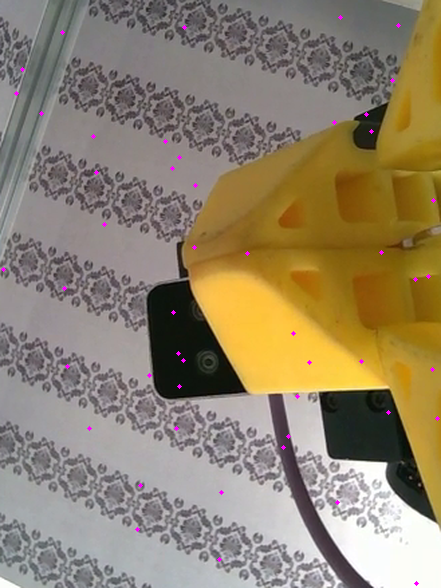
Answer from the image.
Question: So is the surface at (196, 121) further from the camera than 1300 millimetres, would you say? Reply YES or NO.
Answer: NO

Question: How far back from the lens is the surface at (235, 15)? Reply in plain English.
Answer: Roughly 695 millimetres from the viewpoint.

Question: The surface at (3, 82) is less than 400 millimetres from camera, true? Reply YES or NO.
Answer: NO

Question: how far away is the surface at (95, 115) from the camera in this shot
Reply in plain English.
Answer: It's about 734 millimetres away.

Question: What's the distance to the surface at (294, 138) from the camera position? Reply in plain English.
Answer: Maybe 705 millimetres.

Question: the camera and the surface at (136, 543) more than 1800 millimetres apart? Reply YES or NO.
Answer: NO

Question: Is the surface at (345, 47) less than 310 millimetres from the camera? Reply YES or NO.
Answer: NO

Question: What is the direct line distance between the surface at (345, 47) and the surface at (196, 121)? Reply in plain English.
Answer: Estimated: 222 millimetres.

